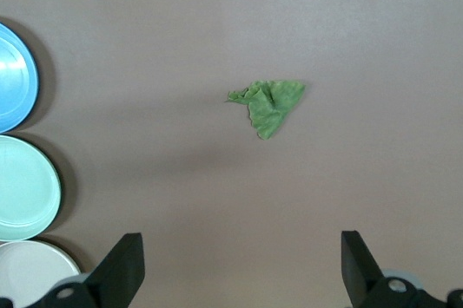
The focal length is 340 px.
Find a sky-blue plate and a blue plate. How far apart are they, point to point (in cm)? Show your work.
Sky-blue plate: at (23, 186), depth ≈ 60.0 cm
Blue plate: at (11, 71), depth ≈ 56.4 cm
Offset across the image ≈ 20.2 cm
Depth offset = 60.0 - 56.4 = 3.6 cm
Total distance = √(offset across the image² + depth offset²) = √(20.2² + 3.6²) = 20.5 cm
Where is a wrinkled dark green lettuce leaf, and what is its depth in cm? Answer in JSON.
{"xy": [269, 100], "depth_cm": 56.9}
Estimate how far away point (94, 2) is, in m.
0.550
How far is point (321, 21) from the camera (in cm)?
55.5
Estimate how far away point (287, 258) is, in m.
0.631
